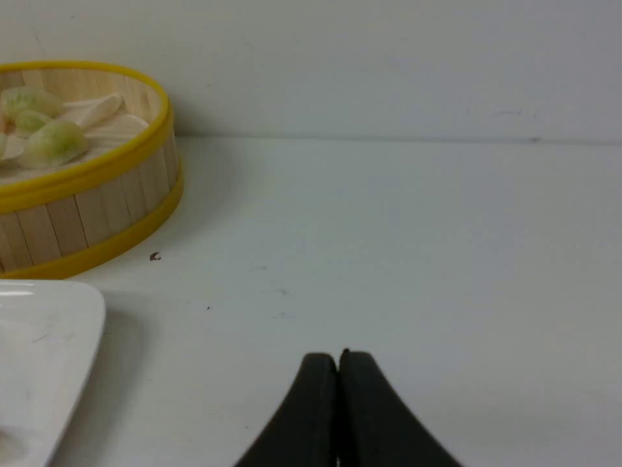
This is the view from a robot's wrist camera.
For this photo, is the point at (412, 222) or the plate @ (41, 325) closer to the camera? Pretty sure it's the plate @ (41, 325).
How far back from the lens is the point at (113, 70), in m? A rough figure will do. The point at (113, 70) sits about 0.53 metres away.
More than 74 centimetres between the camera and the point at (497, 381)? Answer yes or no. No.
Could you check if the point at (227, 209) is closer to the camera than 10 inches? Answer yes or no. No.
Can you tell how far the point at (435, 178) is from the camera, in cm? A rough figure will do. Roughly 50 centimetres from the viewpoint.
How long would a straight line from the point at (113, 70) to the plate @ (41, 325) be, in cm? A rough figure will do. I'd say 28 centimetres.
